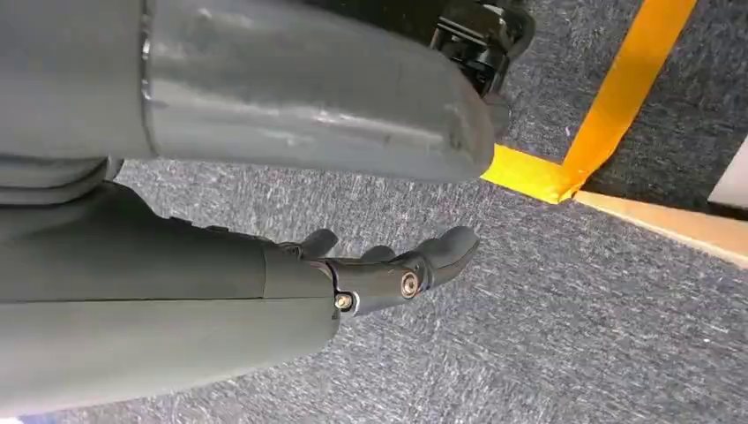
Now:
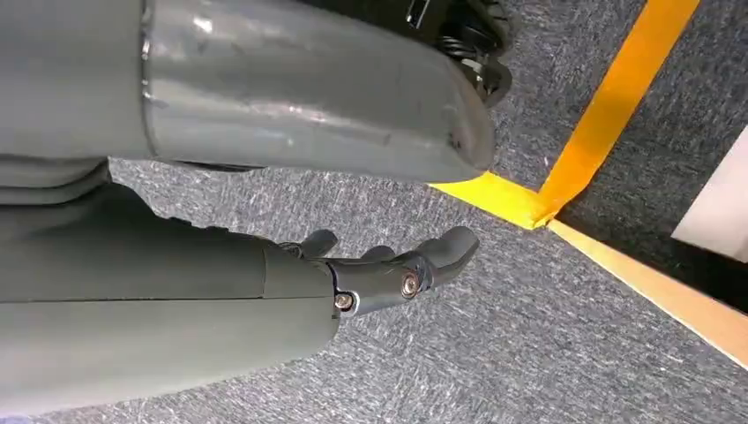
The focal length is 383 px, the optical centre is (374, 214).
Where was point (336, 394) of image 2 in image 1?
[365, 384]
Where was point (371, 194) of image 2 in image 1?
[388, 180]
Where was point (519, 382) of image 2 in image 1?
[553, 363]
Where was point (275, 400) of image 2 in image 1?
[305, 394]
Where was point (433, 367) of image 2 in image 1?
[462, 351]
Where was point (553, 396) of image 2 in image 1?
[590, 374]
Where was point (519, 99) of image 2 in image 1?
[536, 69]
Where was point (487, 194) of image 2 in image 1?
[507, 171]
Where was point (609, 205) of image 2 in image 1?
[639, 172]
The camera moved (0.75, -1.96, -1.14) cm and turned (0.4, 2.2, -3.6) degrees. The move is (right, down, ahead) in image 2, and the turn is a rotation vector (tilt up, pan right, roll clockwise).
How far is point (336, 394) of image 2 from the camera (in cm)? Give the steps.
In image 1: (365, 384)
Lens distortion: small
With the camera's turn undone = (365, 384) rotated by (-0.4, -2.2, 3.6) degrees = (339, 386)
Shift in y = 386 - 394 = -8 px, too small to triangulate
Estimated depth ≈ 74.6 cm
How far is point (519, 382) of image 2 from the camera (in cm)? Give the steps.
In image 1: (553, 363)
Lens distortion: small
With the camera's turn undone = (553, 363) rotated by (-0.4, -2.2, 3.6) degrees = (526, 374)
Shift in y = 374 - 382 = -8 px, too small to triangulate
Estimated depth ≈ 64.7 cm
